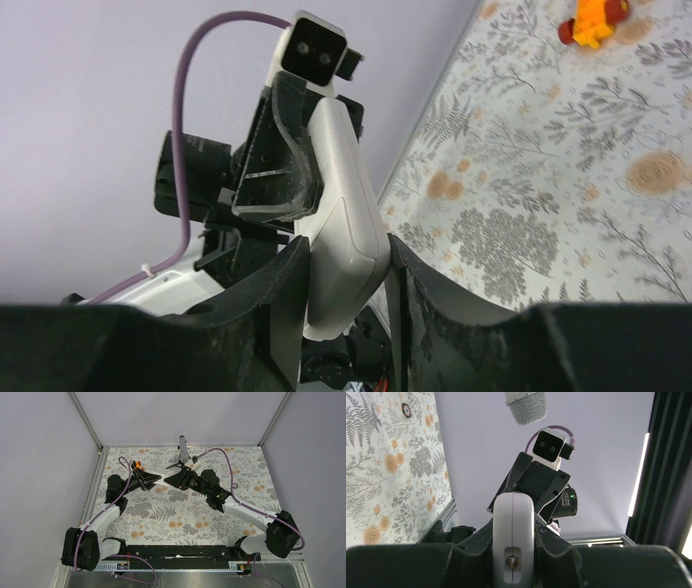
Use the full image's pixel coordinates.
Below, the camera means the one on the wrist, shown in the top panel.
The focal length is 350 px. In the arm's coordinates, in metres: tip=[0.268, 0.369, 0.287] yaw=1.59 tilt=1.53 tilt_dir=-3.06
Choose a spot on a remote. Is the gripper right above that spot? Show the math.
Remote: at (347, 204)
Going straight down, the gripper lands at: (661, 335)
Error right in the picture ≈ 0.021 m (as if seen from straight overhead; perspective puts the point's pixel left of the landing spot)
Error up in the picture ≈ 0.003 m
Picture right, in the arm's axes = (cos(yaw), sin(yaw)) = (cos(1.59), sin(1.59)) = (-0.019, 1.000)
Picture up, in the arm's axes = (-sin(yaw), cos(yaw)) = (-1.000, -0.019)
Move = error right × picture right + error up × picture up = 0.021 × (-0.019, 1.000) + 0.003 × (-1.000, -0.019) = (-0.003, 0.021) m
New position = tip + move = (0.268, 0.369) + (-0.003, 0.021) = (0.265, 0.390) m
Distance to move = √((-0.003)² + 0.021²) = 0.021 m
Lined up (within 0.02 m)? 0.021 ≥ 0.02, so no
